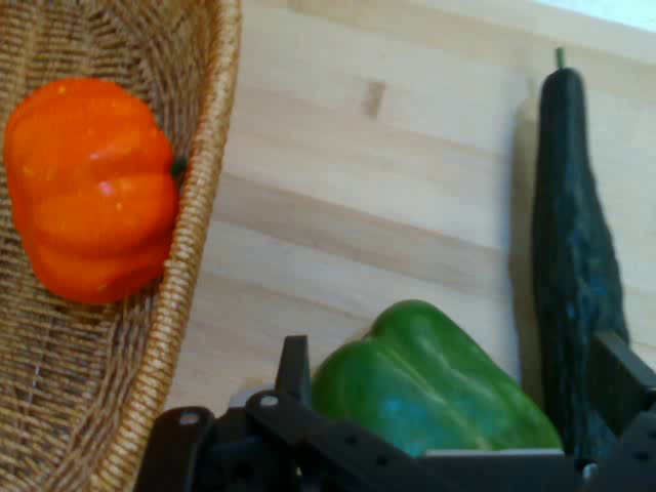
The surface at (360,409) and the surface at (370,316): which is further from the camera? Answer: the surface at (370,316)
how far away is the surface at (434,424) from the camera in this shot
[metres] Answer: 0.200m
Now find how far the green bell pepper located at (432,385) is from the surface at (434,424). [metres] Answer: 0.014m
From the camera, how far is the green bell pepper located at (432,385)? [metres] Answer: 0.210m
